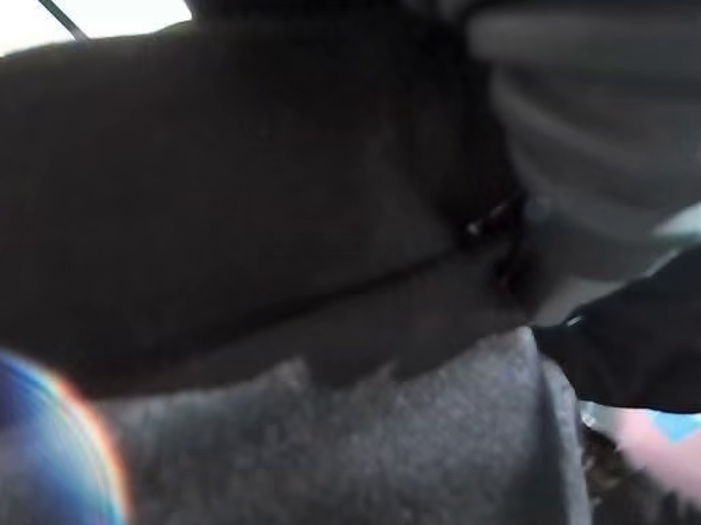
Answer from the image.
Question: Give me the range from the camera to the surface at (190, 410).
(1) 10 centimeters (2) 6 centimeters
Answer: 2

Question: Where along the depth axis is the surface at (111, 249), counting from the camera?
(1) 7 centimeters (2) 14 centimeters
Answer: 1

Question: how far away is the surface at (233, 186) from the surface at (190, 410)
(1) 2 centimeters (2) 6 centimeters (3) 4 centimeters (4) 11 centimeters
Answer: 3

